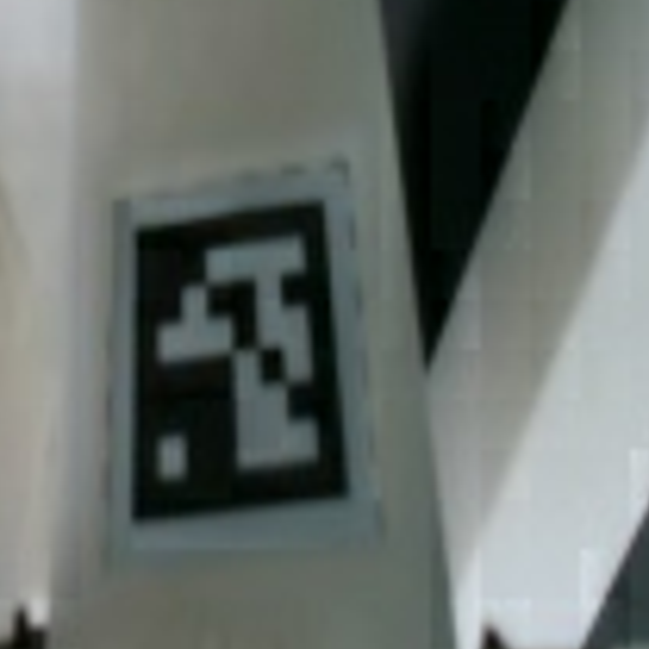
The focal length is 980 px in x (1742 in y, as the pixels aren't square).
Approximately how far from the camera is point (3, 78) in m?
0.149

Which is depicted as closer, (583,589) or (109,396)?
(109,396)

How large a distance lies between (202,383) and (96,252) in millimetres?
14

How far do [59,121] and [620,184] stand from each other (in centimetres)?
8.2

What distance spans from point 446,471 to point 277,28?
0.072m

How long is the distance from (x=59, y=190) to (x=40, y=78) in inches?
0.43

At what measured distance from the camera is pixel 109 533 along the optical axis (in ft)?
0.242

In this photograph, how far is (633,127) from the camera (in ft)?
0.449

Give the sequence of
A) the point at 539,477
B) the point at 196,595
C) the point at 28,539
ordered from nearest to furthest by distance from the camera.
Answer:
the point at 196,595
the point at 28,539
the point at 539,477

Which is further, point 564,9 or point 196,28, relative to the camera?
point 564,9

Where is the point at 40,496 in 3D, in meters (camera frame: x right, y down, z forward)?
(-0.039, 0.013, 0.132)

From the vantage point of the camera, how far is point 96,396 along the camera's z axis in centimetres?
7.8

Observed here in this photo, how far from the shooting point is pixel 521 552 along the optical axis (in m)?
0.155

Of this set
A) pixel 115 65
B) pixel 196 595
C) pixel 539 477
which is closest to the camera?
pixel 196 595

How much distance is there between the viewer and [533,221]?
15.7 cm

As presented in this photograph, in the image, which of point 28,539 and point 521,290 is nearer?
point 28,539

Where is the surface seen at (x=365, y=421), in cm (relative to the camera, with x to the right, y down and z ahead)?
(0.3, 0.4, 7.6)

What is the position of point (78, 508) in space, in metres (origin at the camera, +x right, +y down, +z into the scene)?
(-0.019, 0.008, 0.075)

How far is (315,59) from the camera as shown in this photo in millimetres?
105

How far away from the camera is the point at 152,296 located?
82 mm

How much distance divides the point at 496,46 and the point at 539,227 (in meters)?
0.019

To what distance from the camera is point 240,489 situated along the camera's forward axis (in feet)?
0.244

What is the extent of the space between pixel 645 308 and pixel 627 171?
12mm
